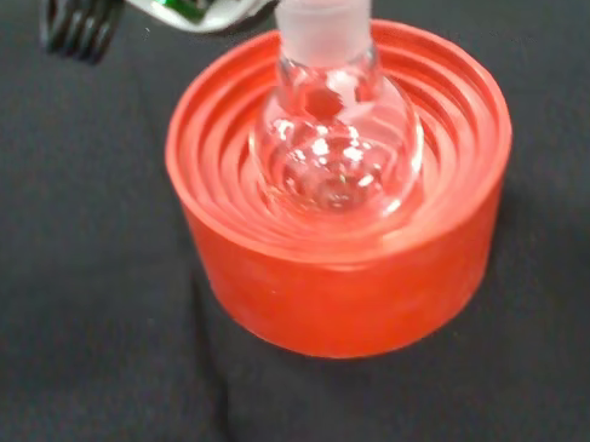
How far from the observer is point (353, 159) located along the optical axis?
0.643 ft

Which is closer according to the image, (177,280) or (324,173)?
(324,173)

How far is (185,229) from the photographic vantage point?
9.87 inches

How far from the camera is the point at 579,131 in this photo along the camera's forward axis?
0.26 m

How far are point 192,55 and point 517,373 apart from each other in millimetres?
184

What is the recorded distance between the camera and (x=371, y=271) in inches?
7.06

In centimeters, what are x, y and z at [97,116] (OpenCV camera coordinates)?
(-7.7, -4.1, 29.0)

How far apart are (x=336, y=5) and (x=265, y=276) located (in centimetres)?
6.8

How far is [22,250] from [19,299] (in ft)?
0.07

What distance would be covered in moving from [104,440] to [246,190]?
79 mm

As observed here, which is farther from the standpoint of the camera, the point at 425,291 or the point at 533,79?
the point at 533,79

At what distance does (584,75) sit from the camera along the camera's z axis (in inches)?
10.95

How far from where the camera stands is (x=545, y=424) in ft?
0.64

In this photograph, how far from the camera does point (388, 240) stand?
18.5cm

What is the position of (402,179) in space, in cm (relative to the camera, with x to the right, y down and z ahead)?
(2.9, -1.1, 20.1)

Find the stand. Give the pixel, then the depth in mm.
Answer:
(342, 276), 180 mm

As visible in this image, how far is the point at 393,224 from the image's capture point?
0.651 feet

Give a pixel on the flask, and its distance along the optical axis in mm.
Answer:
(336,137), 194 mm

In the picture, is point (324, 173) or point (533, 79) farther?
point (533, 79)
